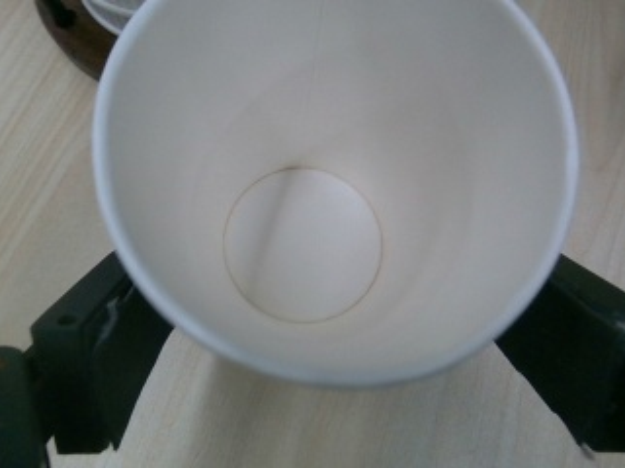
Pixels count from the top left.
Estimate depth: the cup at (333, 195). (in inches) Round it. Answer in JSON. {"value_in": 6}
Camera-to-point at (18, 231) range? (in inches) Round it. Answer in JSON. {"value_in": 6}
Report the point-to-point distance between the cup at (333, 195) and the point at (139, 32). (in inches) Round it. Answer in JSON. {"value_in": 4}
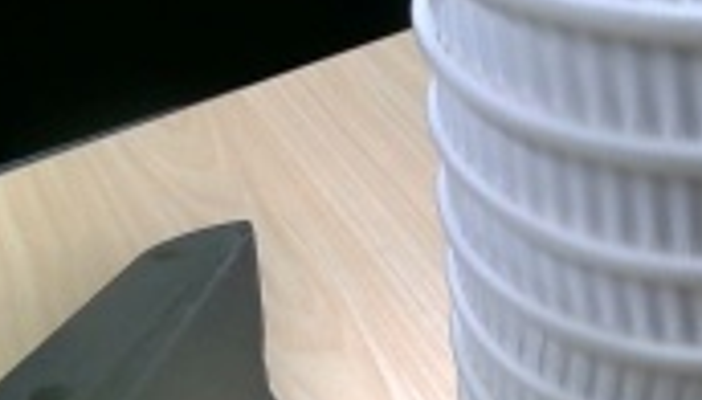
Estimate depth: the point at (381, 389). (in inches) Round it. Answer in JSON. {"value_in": 15}
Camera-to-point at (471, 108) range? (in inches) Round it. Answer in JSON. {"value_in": 4}
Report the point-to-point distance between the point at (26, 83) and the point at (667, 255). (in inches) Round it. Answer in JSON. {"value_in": 49}
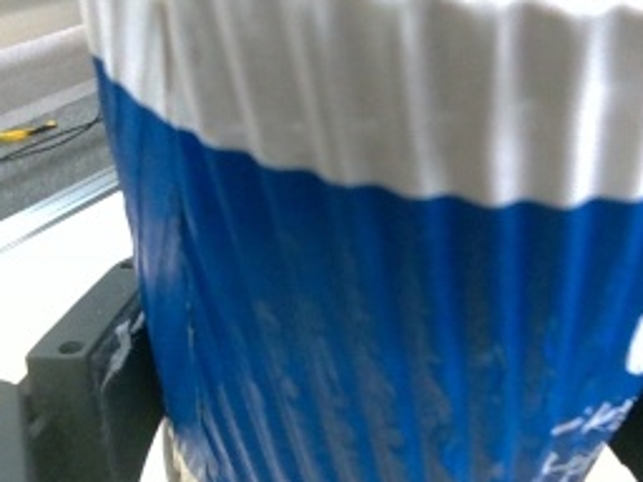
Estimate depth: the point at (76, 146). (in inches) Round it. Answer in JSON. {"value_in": 62}
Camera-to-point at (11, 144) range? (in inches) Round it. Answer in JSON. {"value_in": 61}
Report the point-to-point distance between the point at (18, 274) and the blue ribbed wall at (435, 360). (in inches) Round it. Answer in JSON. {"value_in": 18}
